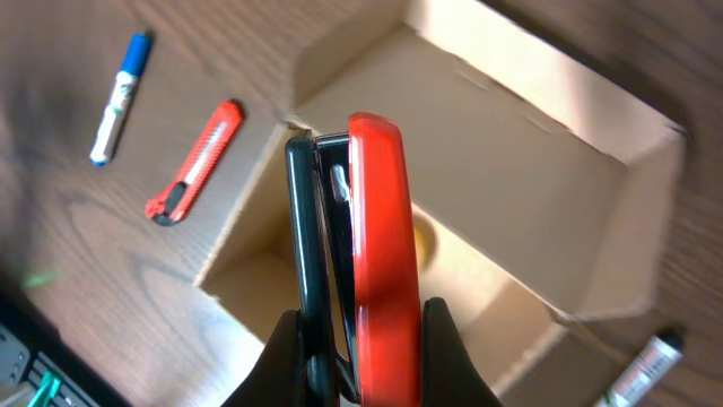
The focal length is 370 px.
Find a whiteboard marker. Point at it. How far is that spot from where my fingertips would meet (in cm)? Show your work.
Where the fingertips would meet: at (357, 336), depth ≈ 9.5 cm
Whiteboard marker: at (139, 49), depth ≈ 33.5 cm
Forward = object depth - fingertip depth = 33.5 - 9.5 = 24.0 cm
Right of the fingertips ≈ -20.1 cm
Down from the fingertips ≈ -17.6 cm
Straight-line distance = √(forward² + right² + down²) = √(24.0² + (-20.1)² + (-17.6)²) = 35.9 cm
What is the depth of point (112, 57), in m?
0.357
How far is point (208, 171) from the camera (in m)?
0.343
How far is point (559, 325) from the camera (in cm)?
19.2
